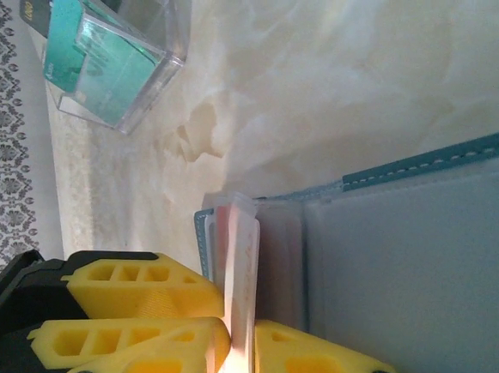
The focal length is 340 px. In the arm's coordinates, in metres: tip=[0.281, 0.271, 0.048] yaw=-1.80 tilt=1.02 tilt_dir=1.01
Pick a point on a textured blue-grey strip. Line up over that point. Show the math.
Textured blue-grey strip: at (482, 149)
Going straight down, the gripper lands at: (314, 307)
Gap right in the picture: about 0.040 m
Gap up in the picture: about 0.052 m
Picture right, in the arm's axes = (cos(yaw), sin(yaw)) = (cos(-1.80), sin(-1.80)) = (-0.227, -0.974)
Picture up, in the arm's axes = (-sin(yaw), cos(yaw)) = (0.974, -0.227)
Move = gap right * picture right + gap up * picture up = 0.040 * (-0.227, -0.974) + 0.052 * (0.974, -0.227) = (0.042, -0.051) m
Target = tip + move = (0.281, 0.271) + (0.042, -0.051) = (0.323, 0.220) m
Length of the move = sqrt(0.042^2 + (-0.051)^2) = 0.066 m
Lined up before the move (within 0.02 m)? 0.066 >= 0.02, so no
